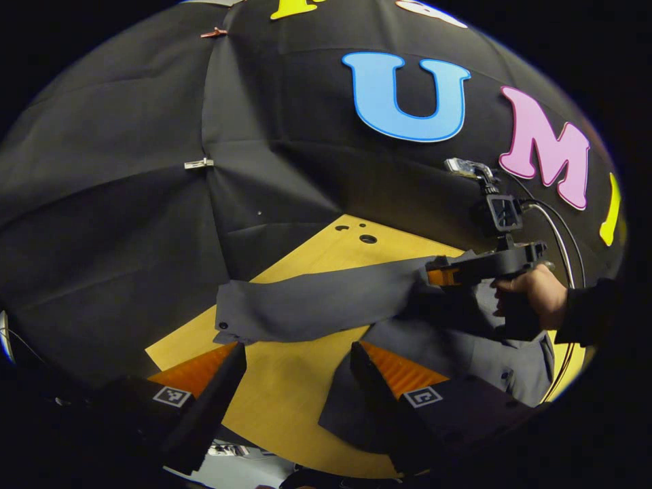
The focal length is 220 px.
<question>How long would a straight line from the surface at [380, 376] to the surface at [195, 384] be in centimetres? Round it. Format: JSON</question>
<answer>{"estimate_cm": 10}</answer>
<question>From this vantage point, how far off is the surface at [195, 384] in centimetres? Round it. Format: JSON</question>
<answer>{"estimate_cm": 7}</answer>
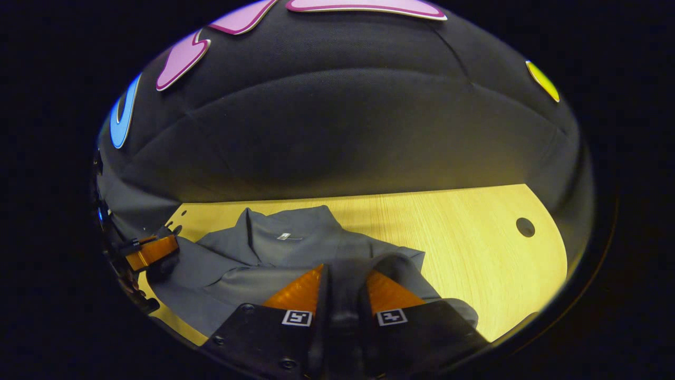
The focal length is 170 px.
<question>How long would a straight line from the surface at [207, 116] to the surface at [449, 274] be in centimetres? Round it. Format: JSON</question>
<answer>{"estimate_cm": 39}</answer>
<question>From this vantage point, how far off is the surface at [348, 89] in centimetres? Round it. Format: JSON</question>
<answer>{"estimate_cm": 14}</answer>
